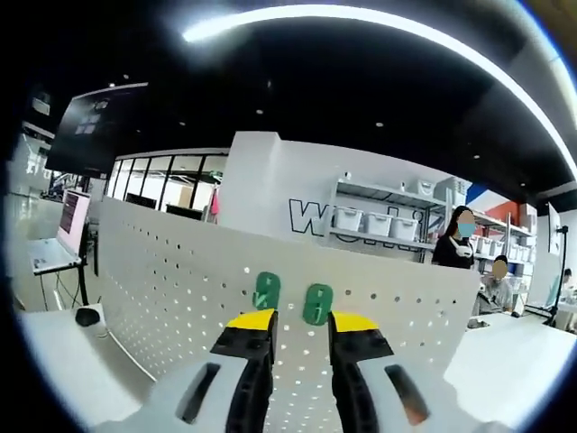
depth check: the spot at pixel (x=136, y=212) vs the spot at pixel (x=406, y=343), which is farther spot at pixel (x=136, y=212)
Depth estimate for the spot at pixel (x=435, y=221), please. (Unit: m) 2.448
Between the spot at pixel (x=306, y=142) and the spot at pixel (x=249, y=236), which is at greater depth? spot at pixel (x=306, y=142)
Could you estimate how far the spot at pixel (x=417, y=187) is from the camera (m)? 2.124
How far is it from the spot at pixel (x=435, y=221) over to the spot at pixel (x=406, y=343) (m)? 3.058
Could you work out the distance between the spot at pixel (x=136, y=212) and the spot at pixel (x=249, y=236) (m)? 0.223
